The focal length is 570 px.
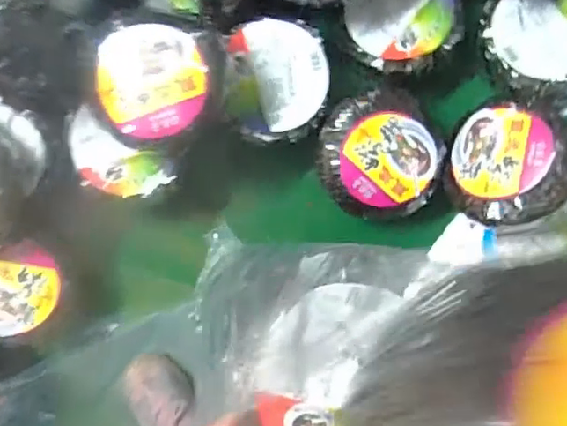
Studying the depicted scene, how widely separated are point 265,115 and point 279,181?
0.10 metres

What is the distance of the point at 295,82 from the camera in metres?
0.82

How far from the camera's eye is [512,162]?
783 mm

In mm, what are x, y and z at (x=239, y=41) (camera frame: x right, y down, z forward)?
(-62, -238, 787)

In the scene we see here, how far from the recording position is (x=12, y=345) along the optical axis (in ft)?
2.71

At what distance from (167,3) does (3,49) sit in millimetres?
236

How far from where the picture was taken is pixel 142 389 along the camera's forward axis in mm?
925

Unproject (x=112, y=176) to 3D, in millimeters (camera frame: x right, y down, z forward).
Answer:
(-241, -51, 799)

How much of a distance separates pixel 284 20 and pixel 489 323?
64.9 cm

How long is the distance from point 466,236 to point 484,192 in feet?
0.37

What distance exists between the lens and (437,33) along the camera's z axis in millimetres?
827

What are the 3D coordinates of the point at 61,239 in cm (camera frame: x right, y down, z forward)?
(-32.3, 3.8, 82.6)

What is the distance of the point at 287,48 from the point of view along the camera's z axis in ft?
2.63

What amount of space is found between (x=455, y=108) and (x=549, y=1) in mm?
197

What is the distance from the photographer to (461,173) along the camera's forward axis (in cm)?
82.0

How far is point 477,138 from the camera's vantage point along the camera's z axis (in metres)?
0.82

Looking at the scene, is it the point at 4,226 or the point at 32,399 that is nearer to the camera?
the point at 4,226

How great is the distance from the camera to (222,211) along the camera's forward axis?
0.88m

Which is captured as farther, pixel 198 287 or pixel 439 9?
pixel 198 287

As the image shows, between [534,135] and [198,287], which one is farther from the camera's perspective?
[198,287]

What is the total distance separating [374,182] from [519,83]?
0.815 feet
